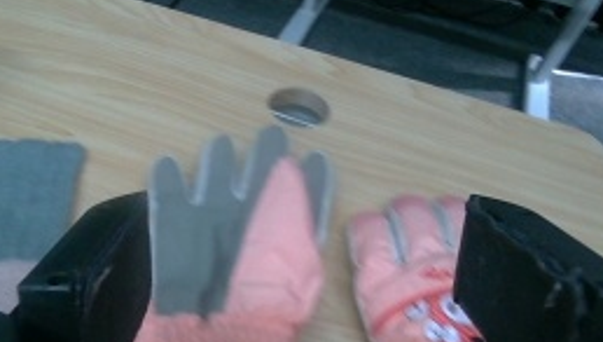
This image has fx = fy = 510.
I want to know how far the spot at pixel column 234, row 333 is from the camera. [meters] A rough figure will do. 0.22 meters.
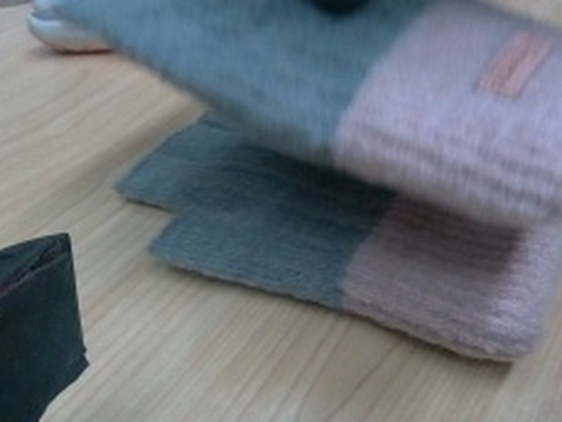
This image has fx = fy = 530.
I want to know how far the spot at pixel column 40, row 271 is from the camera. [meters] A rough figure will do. 0.08 meters.
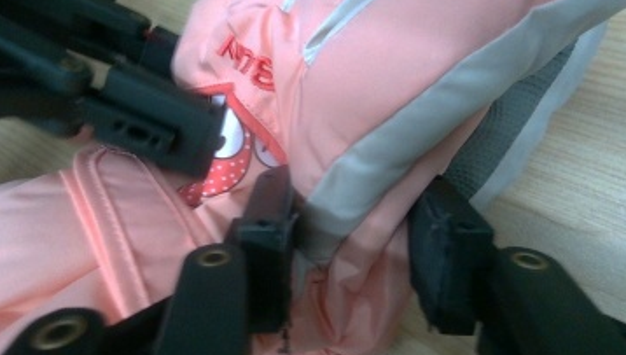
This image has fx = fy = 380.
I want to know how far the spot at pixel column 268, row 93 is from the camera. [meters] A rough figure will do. 0.10 meters.
